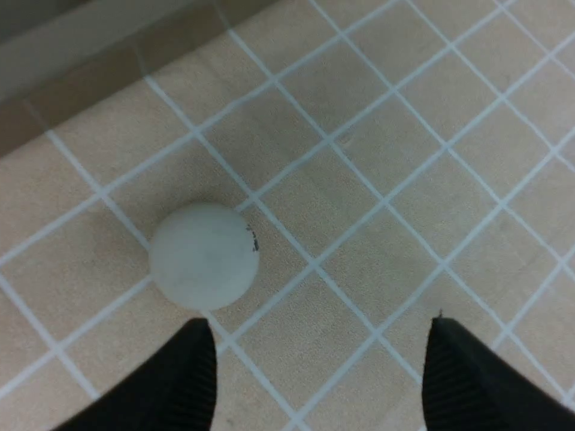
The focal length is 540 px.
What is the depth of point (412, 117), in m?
0.26
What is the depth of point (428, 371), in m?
0.12
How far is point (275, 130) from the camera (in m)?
0.24
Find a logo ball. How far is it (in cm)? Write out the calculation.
Position in the image: (203, 255)
Endpoints: (160, 290), (247, 222)
Apparent size = √((247 - 160)² + (290 - 222)²) = 110 px
Physical size ≈ 3.8 cm
Depth = focal length · physical size / apparent size = 540 · 3.8 / 110 = 18.7 cm
